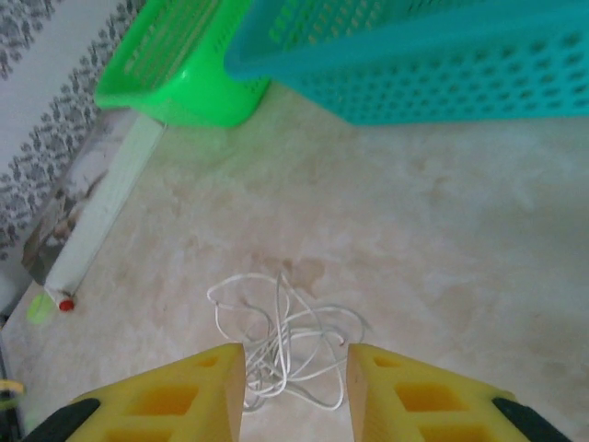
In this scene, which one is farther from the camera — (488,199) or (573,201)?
(488,199)

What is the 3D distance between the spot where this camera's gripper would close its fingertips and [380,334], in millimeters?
126

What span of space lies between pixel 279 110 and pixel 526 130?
22.9 centimetres

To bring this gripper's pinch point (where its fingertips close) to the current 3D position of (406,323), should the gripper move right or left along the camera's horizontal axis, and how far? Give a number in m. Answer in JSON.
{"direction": "right", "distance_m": 0.061}

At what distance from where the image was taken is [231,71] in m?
0.226

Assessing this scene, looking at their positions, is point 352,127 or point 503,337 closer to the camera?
point 503,337

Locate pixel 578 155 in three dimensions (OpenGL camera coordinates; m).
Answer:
(0.146, 0.036, -0.185)

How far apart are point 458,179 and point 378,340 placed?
0.108 meters

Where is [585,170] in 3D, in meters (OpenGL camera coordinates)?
(0.146, 0.027, -0.180)

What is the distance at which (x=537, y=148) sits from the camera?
0.198 meters

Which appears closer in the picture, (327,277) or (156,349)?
(327,277)

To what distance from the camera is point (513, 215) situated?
19.1 centimetres

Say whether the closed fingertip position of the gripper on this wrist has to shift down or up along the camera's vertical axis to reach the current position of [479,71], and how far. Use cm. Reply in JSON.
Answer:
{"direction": "up", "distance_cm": 10.7}

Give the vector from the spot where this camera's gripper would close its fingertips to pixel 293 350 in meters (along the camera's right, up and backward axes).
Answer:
(-0.002, -0.047, -0.143)

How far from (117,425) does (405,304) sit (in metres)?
0.174

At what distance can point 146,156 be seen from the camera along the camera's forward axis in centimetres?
51.0

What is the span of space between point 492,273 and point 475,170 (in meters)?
0.065

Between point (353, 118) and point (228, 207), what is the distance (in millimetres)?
148

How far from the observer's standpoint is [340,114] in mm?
268

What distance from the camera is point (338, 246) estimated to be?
25.1 centimetres

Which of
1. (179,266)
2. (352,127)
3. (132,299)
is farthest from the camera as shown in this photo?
(132,299)

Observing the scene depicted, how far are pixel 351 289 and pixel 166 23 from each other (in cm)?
48.0

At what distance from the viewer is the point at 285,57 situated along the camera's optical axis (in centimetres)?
19.1

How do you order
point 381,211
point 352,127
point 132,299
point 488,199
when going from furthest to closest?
point 132,299
point 352,127
point 381,211
point 488,199

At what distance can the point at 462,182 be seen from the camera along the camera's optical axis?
0.216 metres

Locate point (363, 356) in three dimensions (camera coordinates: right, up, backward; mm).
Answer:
(16, -30, -81)

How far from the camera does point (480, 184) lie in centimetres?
20.9
